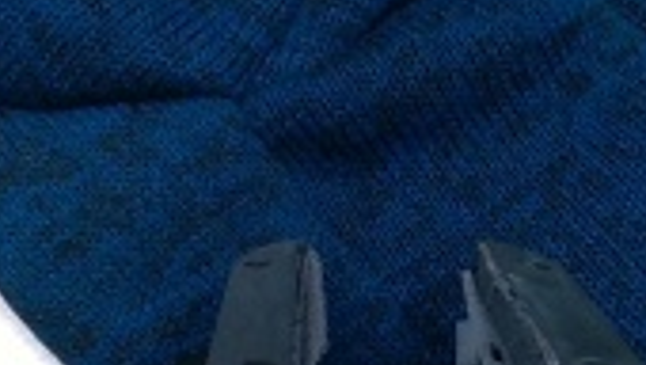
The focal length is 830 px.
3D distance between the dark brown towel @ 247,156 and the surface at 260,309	Not in view
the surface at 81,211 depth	11.4 cm
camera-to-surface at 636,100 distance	11.8 cm
